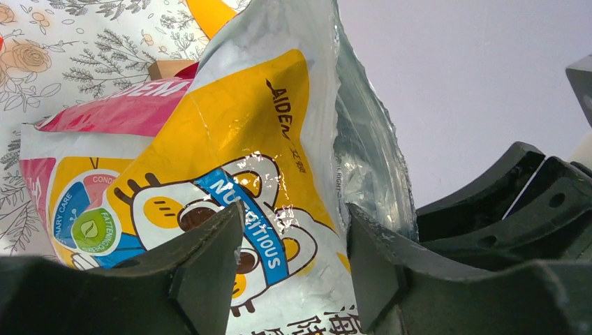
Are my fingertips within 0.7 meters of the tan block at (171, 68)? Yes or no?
Yes.
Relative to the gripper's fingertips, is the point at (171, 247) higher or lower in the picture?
Lower.
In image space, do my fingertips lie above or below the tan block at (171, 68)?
Below.
